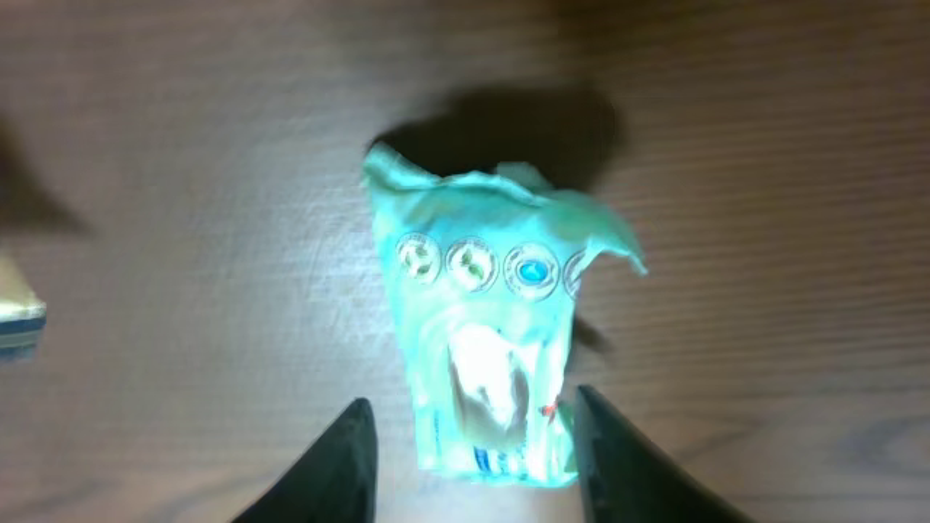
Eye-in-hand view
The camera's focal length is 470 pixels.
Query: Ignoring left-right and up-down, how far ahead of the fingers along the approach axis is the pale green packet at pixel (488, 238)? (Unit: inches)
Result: 0.7 in
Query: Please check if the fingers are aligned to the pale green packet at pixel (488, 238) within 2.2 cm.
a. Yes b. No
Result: b
